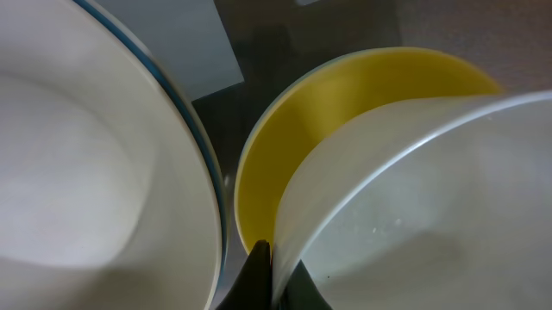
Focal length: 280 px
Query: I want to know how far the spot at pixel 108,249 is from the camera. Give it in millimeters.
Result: 156 mm
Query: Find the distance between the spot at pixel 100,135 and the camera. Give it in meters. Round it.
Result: 0.14 m
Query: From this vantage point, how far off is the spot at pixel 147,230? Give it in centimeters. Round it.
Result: 15 cm
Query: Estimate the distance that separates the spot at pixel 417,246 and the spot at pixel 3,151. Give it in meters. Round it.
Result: 0.20 m
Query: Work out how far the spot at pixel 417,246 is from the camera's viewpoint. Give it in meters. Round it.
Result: 0.13 m
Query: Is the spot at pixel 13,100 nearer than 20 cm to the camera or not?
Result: yes
